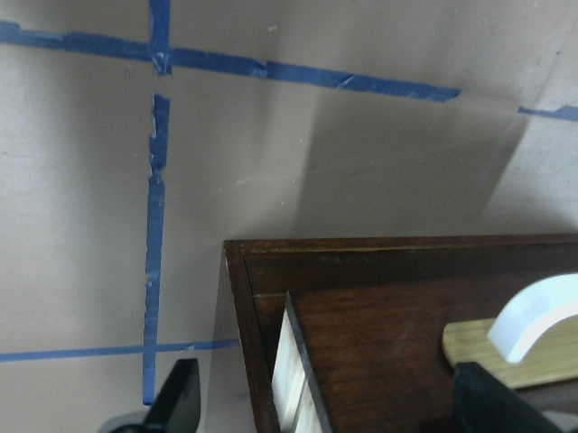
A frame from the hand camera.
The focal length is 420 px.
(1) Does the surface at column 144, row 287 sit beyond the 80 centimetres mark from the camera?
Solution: No
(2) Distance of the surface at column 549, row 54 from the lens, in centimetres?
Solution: Around 26.8 centimetres.
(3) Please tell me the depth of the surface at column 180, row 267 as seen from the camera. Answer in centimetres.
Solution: I'd say 30.2 centimetres.
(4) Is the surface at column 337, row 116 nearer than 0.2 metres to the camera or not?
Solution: No
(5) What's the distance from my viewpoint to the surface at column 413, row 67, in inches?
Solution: Around 9.9 inches.
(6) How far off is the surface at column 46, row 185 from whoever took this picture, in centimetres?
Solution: It's roughly 24.1 centimetres from the lens.
